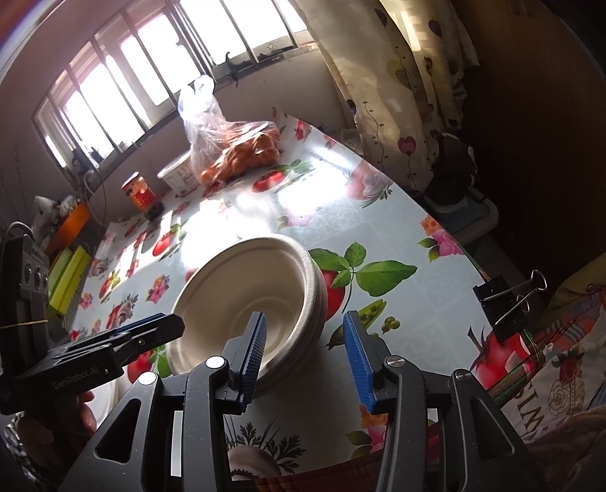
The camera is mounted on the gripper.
<question>Estimate the camera's range to the spot at pixel 194,147. I need it in mm. A rough figure will do.</question>
<answer>445 mm</answer>
<question>So how far away from us is the spot at pixel 296,212 in this picture? I need it in mm. A rough figure will do.</question>
<answer>298 mm</answer>
<question>Tell me if the spot at pixel 149,327 is nearer to the camera than 60 mm. Reply YES or NO.</question>
<answer>NO</answer>
<question>Say the depth of the spot at pixel 183,265. I need it in mm. A rough figure will do.</question>
<answer>326 mm</answer>
